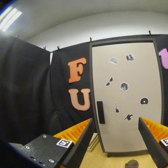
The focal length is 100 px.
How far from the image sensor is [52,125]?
106.8 cm

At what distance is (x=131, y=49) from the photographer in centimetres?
40.6

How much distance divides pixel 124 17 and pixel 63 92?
186.3 cm

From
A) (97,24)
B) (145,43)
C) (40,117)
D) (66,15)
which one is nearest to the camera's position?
(145,43)

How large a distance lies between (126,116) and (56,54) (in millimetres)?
1313

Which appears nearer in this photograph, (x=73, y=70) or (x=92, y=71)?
(x=92, y=71)

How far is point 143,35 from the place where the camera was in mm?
823

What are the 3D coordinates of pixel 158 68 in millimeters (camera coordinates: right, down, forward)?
(346, -84, 346)

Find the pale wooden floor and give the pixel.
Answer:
[100, 166]

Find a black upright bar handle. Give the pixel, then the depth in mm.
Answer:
(100, 112), 434 mm

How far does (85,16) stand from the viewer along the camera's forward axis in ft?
5.698

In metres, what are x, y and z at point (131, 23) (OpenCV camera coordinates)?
(0.751, -1.266, 1.223)

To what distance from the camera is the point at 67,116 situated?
44.75 inches

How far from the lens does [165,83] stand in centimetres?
71.6

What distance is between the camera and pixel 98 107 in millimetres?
438

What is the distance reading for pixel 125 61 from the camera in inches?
16.34

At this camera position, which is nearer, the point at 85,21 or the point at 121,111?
the point at 121,111

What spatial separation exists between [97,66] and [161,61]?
0.802m

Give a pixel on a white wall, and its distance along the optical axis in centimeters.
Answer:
(106, 26), 143.0 centimeters

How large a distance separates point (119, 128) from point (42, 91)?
3.377ft
